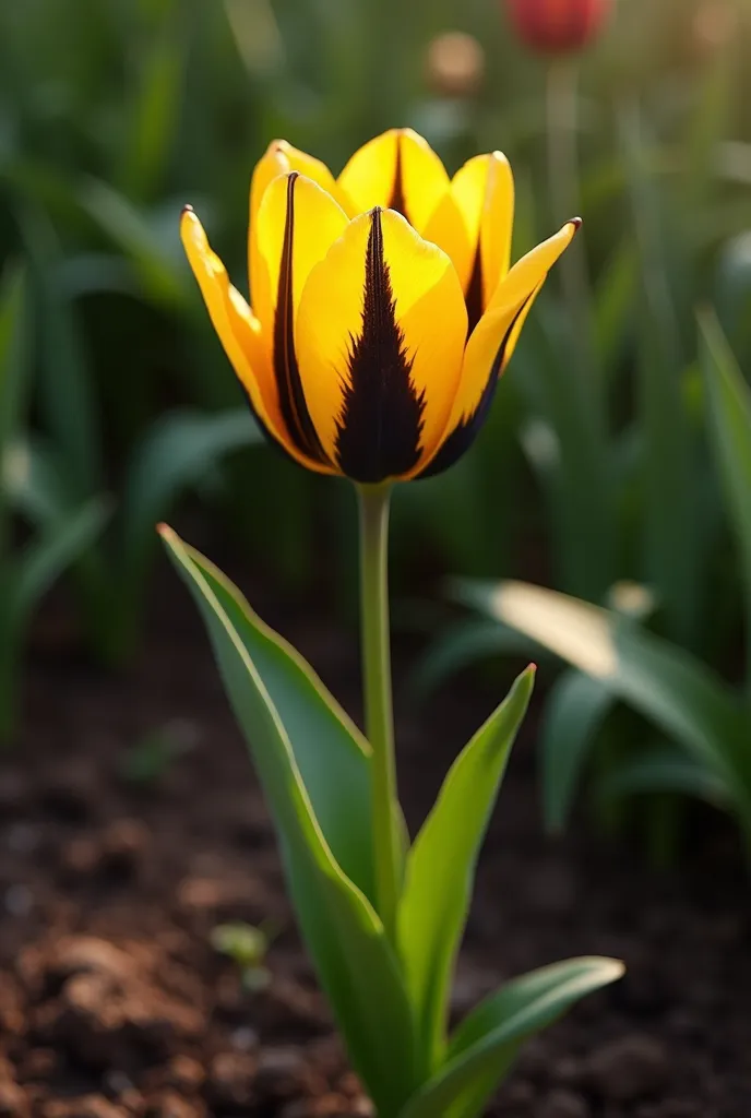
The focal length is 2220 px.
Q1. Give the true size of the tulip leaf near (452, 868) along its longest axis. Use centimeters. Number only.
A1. 11.8

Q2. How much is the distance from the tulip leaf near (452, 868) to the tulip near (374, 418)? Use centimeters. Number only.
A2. 14.1

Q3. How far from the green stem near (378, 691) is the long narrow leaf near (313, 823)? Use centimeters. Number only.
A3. 4.1

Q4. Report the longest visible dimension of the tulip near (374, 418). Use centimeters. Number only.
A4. 26.1

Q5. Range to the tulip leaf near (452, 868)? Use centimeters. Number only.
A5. 62.9

